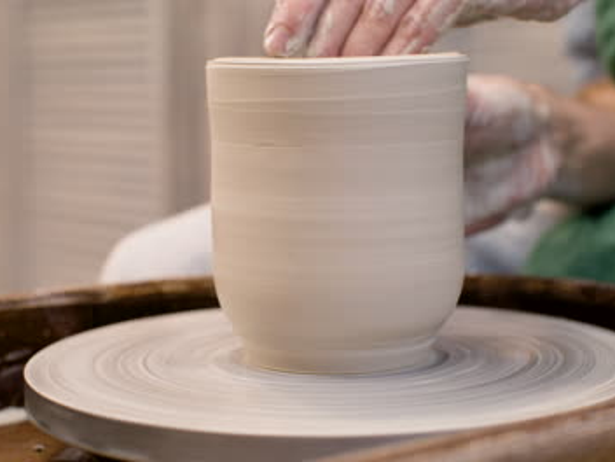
Operator: Grasp planning: width of the clay vessel, in inches? Round it.
Robot: 5 inches
Operator: Quick one: depth of the clay vessel, in inches? Round it.
Robot: 29 inches
